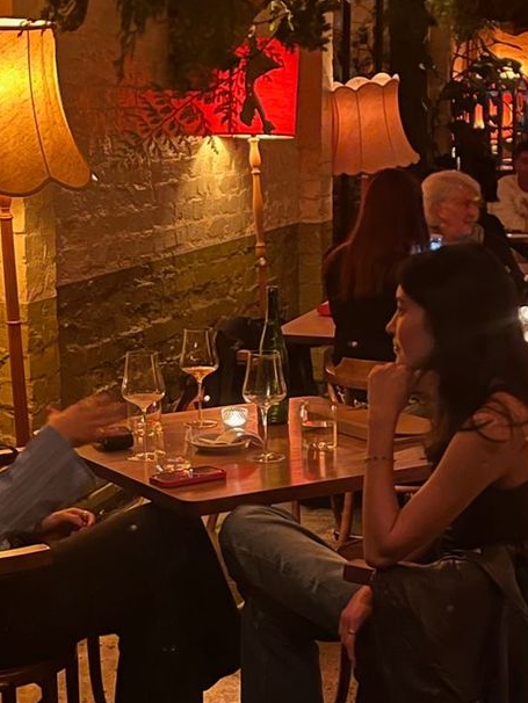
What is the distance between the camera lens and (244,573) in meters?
2.22

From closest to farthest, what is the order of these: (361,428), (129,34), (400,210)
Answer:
1. (129,34)
2. (400,210)
3. (361,428)

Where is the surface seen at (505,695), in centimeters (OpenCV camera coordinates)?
(33, 46, 186)

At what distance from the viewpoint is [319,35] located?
1360mm

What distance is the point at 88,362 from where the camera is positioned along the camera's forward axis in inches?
120

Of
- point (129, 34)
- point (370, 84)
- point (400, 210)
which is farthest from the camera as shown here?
point (400, 210)

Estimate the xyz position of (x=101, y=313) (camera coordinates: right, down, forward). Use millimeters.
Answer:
(-356, -83, 3033)

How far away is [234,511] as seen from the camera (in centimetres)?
228

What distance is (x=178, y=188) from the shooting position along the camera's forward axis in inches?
82.0

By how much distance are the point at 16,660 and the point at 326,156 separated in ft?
4.04

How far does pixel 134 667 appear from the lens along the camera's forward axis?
2.26 metres

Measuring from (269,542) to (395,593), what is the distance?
0.38 metres

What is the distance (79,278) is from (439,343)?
58.4 inches

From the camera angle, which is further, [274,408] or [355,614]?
[274,408]

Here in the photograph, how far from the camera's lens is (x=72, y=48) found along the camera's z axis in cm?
142

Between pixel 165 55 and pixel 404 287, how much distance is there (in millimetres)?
600

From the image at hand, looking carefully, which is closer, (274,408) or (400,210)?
(400,210)

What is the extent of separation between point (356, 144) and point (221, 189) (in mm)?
426

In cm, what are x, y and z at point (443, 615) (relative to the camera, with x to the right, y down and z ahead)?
(24, 35, 184)

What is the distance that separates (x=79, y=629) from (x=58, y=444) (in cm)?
34

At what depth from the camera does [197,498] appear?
2.17 metres

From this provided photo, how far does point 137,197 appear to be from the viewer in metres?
2.40
